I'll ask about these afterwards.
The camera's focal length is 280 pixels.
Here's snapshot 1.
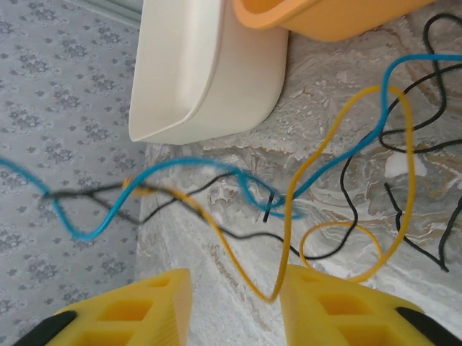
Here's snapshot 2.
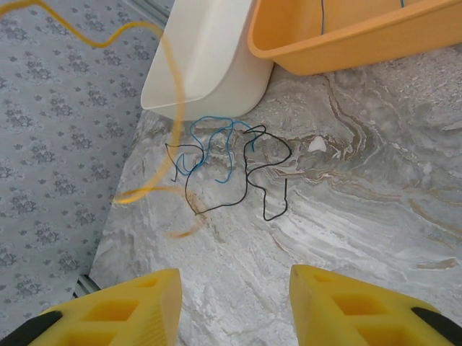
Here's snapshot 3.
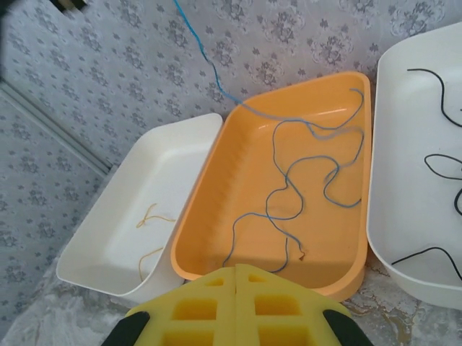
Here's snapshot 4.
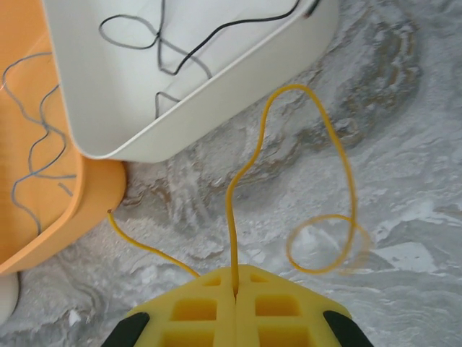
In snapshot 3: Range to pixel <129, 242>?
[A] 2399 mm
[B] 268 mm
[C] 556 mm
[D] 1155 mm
[C]

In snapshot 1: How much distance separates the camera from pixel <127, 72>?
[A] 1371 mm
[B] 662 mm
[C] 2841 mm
[B]

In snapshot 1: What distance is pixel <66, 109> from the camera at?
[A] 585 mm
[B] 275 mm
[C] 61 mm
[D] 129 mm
[A]

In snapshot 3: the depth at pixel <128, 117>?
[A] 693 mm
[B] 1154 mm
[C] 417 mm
[A]

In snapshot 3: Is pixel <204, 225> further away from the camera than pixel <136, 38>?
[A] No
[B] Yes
[A]

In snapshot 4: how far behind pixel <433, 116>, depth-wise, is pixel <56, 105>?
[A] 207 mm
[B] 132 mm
[A]

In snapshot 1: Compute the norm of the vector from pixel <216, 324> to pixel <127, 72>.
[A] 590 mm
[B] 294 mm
[A]

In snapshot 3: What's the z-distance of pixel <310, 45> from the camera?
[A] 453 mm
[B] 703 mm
[A]

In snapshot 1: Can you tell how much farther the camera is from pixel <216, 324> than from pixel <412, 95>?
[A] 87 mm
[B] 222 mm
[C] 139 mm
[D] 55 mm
[C]

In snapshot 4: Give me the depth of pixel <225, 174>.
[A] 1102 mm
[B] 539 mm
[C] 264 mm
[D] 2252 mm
[C]

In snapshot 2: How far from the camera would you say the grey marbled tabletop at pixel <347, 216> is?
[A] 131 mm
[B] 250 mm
[B]

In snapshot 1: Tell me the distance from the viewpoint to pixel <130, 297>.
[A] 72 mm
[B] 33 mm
[A]

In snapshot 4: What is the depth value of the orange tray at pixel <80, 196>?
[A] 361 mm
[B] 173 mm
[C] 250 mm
[C]

